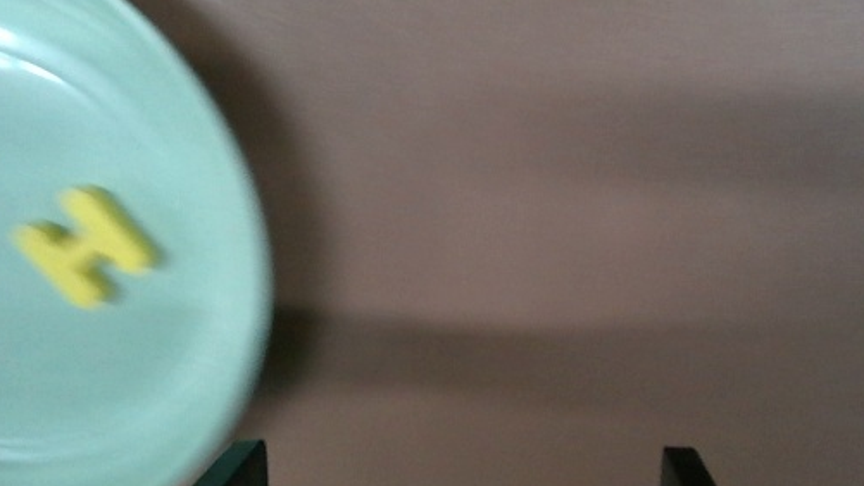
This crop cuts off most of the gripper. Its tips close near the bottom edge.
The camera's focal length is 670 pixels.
Question: left or right for the mint green plate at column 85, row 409
Answer: left

Question: Moving forward 4 in along where it's aimed, does the hand stay short of the mint green plate?
Answer: No

